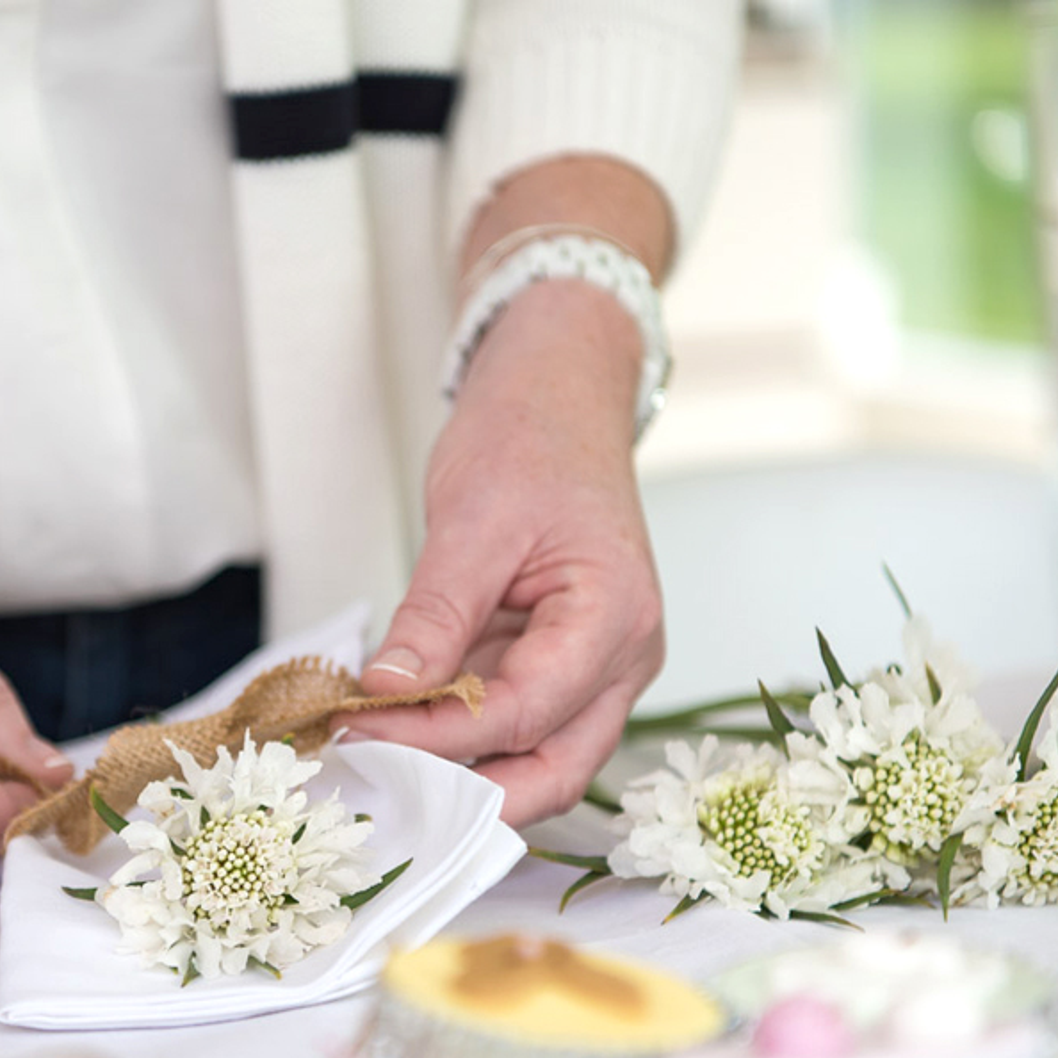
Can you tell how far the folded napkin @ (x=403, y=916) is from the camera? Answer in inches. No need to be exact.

25 inches.

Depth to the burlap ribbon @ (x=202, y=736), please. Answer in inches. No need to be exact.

28 inches.

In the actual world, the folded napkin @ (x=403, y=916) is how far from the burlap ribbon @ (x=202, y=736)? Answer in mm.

106 millimetres.

